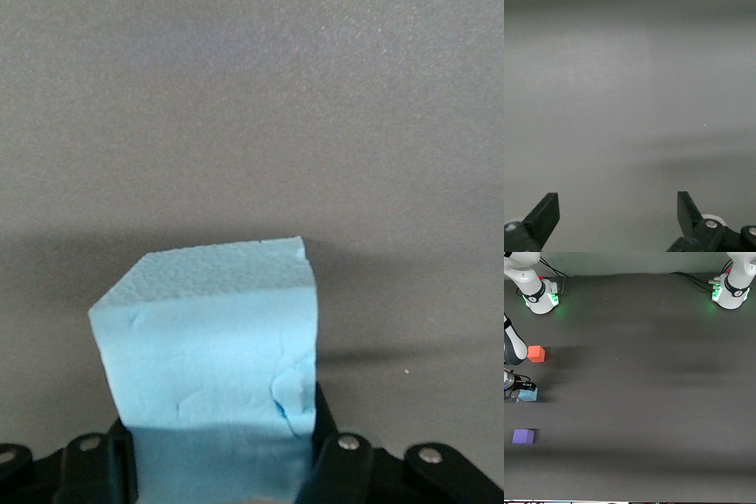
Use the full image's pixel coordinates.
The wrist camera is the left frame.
How much distance separates the camera from pixel (354,319)? Round it. around 7 inches
Depth estimate for pixel (246,322), please. Round it. around 4 inches
Range to pixel (498,319)? Round it. around 7 inches
In this picture, how far from the camera is the blue block at (214,345)? Round it. around 4 inches
What is the true 3D distance from pixel (122,399) to the blue block at (214,345)? Round it. around 1 inch
depth of pixel (118,363)
Round it. around 4 inches
What is the distance between the camera and pixel (0,461)? Round it. around 4 inches
